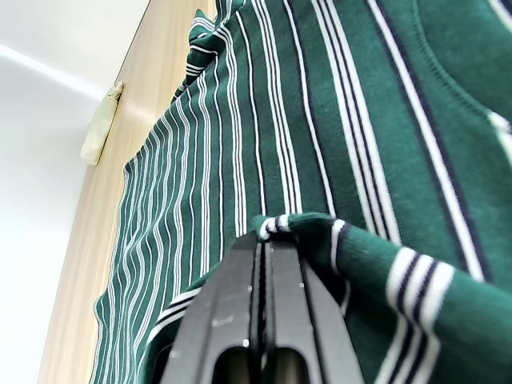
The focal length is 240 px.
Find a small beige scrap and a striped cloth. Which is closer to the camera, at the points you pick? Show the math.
Small beige scrap: pixel (100, 124), depth ≈ 61.3 cm
Striped cloth: pixel (362, 112), depth ≈ 10.1 cm
Comparison: 10.1 < 61.3
Closer: striped cloth
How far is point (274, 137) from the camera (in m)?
0.139
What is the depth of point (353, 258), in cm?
6.5
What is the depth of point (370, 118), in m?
0.098
